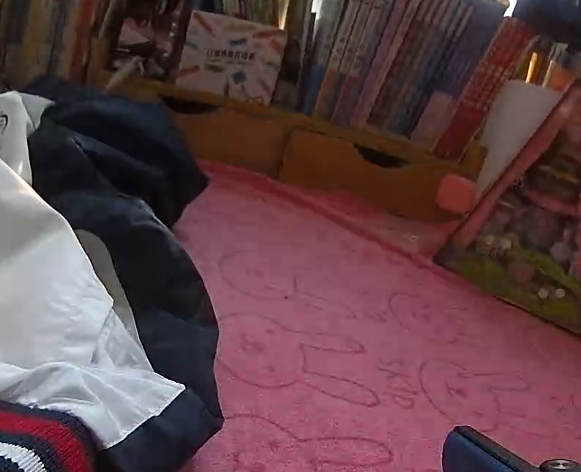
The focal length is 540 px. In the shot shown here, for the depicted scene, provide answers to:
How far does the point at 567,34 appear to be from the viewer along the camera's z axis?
0.597 meters

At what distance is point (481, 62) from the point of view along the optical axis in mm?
652

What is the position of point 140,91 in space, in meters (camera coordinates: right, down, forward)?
(-0.173, -0.172, 0.612)

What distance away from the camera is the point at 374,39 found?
0.630m

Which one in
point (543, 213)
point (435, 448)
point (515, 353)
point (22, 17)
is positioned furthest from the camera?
point (22, 17)

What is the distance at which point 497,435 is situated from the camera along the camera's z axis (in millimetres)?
302

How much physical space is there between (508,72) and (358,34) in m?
0.200

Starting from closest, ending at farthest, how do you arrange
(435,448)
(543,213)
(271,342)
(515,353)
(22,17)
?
(435,448)
(271,342)
(515,353)
(543,213)
(22,17)

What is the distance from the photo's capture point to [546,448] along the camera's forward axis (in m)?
0.301

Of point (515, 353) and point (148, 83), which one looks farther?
point (148, 83)

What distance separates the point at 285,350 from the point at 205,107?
1.255ft

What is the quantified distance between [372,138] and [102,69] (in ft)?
1.103

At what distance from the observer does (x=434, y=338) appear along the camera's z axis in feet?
1.316

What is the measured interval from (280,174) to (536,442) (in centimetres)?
43.2

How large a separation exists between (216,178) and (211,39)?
0.544 feet

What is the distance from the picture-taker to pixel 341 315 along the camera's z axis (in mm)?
391

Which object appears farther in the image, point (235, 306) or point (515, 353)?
point (515, 353)

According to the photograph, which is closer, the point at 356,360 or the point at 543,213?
the point at 356,360

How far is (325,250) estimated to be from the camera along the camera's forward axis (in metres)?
0.500

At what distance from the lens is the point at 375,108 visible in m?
0.670

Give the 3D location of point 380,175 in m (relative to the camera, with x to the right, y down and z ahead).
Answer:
(0.108, -0.073, 0.654)

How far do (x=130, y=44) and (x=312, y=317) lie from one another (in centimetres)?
43.4

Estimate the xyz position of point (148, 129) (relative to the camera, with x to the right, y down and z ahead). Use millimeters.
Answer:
(-101, -77, 379)
